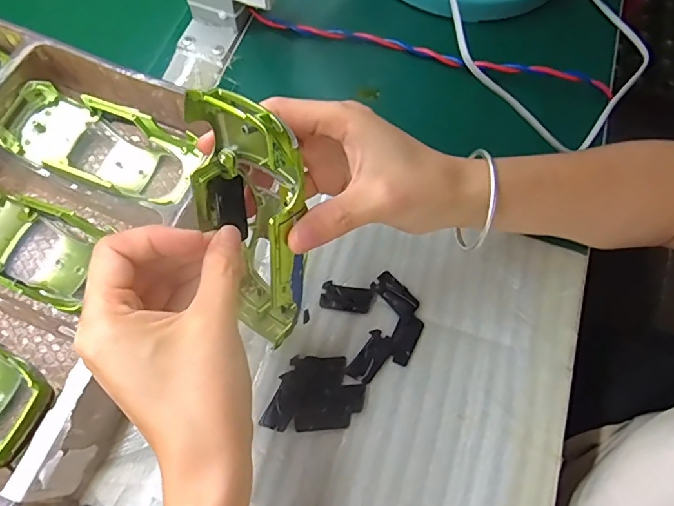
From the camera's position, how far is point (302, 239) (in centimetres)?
20.3

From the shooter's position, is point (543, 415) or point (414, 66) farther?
point (414, 66)

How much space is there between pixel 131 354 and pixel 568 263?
0.285 m

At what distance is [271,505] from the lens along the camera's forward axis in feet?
0.893

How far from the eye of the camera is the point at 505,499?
0.920 feet

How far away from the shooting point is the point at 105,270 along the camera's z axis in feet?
0.651

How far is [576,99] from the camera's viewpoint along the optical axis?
15.20 inches

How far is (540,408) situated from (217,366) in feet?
0.682

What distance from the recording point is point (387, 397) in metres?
0.294

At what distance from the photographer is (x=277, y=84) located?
1.380ft

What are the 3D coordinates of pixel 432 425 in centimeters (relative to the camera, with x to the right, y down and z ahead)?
(5.7, 10.3, 29.0)

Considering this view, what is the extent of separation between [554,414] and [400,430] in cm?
9.7

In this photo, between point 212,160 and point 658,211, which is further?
point 658,211

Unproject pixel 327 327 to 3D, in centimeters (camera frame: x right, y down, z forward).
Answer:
(-0.6, 4.7, 30.8)

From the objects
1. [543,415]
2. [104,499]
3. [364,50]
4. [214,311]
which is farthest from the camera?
[364,50]

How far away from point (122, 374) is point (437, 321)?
0.645 feet

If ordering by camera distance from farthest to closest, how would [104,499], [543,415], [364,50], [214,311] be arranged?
[364,50], [543,415], [104,499], [214,311]

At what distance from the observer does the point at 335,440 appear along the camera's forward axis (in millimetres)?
285

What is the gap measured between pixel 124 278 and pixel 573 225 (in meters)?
0.267

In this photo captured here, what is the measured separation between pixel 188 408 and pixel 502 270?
22.9 cm

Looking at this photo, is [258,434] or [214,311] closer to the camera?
[214,311]

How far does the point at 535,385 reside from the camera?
0.303 meters

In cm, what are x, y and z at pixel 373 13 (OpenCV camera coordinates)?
(3.3, -21.6, 43.7)
